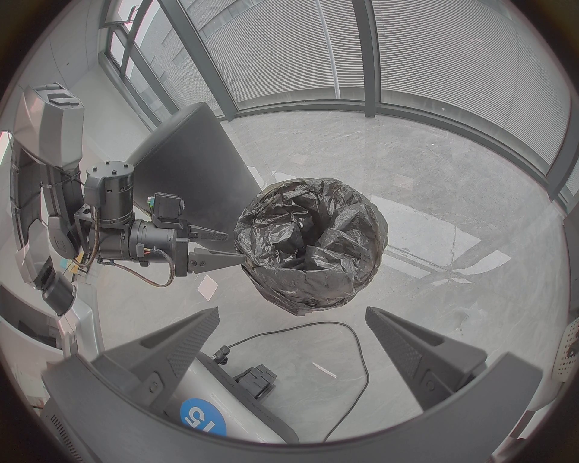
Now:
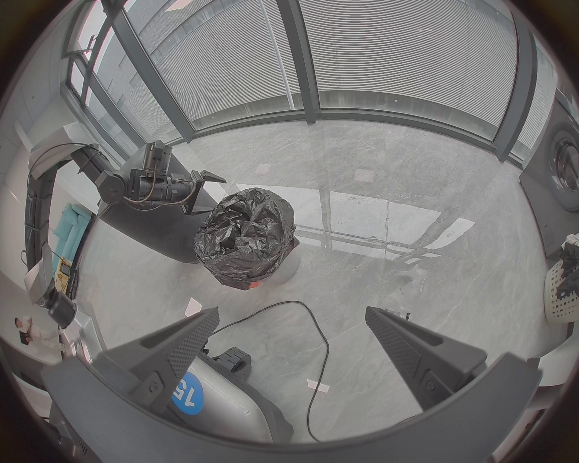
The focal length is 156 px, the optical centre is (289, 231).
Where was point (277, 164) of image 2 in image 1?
[332, 155]
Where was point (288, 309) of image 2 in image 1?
[330, 331]
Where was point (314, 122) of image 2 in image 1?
[373, 116]
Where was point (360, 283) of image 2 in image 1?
[417, 314]
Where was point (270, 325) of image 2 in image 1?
[305, 345]
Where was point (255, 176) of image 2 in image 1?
[305, 164]
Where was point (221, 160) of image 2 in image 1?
[266, 142]
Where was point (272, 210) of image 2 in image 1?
[369, 220]
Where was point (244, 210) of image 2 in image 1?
[313, 207]
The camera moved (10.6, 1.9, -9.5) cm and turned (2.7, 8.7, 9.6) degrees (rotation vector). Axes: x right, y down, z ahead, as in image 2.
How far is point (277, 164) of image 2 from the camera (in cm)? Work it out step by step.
Same point in image 1: (332, 155)
Lens distortion: too large to triangulate
Estimated depth ≈ 83.5 cm
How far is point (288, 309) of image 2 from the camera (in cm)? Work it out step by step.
Same point in image 1: (330, 331)
Lens distortion: too large to triangulate
Estimated depth ≈ 47.1 cm
